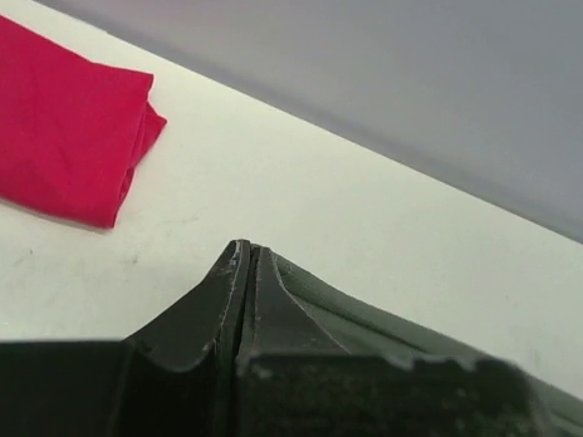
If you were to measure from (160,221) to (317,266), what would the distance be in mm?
195

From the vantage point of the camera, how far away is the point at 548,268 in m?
0.837

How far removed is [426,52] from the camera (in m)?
0.606

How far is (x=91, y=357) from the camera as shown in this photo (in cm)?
3.2

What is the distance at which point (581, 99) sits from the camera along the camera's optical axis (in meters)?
0.658

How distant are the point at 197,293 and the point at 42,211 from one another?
0.414 meters

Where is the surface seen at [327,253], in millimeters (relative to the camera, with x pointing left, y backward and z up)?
(-44, -618, -42)

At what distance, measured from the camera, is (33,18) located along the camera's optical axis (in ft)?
1.817

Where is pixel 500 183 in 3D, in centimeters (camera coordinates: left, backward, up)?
(-34.6, -83.3, 5.8)

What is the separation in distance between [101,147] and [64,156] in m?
0.037

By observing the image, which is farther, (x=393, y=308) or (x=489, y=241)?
(x=489, y=241)

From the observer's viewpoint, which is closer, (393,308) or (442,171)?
(393,308)

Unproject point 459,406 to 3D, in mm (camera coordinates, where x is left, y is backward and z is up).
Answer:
(-10, -32, -12)

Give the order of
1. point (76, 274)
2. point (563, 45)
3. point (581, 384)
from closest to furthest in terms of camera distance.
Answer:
point (76, 274) < point (563, 45) < point (581, 384)

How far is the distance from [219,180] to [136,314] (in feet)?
0.625

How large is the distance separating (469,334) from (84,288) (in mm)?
492

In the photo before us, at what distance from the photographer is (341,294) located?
0.598 m

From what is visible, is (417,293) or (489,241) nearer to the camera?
(417,293)

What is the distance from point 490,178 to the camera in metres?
0.824

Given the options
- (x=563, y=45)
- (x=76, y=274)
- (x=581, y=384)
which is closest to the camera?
(x=76, y=274)

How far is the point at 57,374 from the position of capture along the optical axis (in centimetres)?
3.2

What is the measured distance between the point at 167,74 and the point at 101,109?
0.447 ft

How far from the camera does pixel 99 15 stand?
1.916 feet
